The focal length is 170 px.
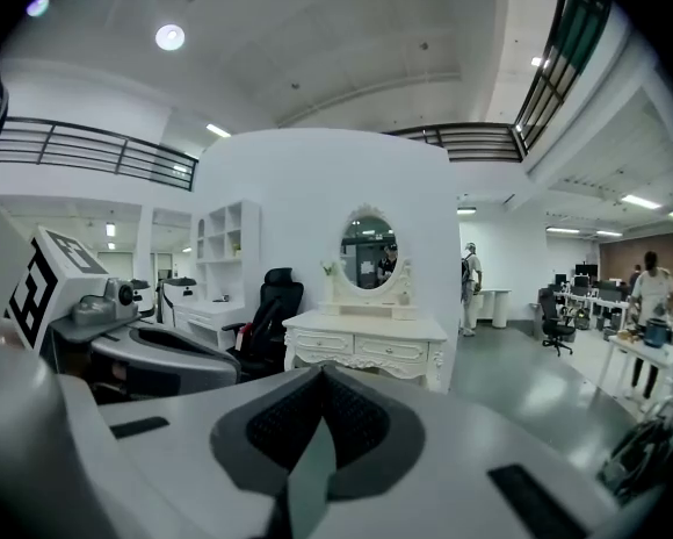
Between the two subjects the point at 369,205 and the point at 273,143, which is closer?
the point at 369,205

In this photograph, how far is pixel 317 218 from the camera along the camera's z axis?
1.53 metres

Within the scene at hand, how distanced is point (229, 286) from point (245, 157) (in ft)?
5.70

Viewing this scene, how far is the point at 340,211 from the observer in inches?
56.93

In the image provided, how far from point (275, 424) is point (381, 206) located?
1.43 m

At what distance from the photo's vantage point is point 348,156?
4.668 feet

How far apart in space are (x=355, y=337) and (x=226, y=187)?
2.56 metres

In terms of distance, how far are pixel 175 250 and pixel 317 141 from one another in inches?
195.42

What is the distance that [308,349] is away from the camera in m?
0.99

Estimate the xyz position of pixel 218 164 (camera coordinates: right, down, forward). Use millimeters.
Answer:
(-1885, -1742, 2290)

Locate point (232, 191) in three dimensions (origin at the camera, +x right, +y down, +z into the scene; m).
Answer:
(-1.389, -1.080, 2.056)

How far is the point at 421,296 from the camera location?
1196mm

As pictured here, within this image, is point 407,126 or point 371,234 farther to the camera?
point 407,126

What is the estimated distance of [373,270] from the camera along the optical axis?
4.403 feet

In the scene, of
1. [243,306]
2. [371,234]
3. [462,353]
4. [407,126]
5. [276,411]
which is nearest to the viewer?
[276,411]

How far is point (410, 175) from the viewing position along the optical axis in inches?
48.20

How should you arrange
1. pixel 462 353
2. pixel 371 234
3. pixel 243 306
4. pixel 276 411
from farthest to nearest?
pixel 462 353 → pixel 243 306 → pixel 371 234 → pixel 276 411

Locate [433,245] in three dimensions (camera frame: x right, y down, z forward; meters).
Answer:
(0.691, -0.174, 1.173)

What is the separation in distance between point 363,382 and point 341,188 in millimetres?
1556

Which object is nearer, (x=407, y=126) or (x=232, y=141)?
(x=232, y=141)

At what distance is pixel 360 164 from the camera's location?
1.38 metres

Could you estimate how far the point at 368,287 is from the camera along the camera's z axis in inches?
52.84

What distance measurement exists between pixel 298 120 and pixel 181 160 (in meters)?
2.87
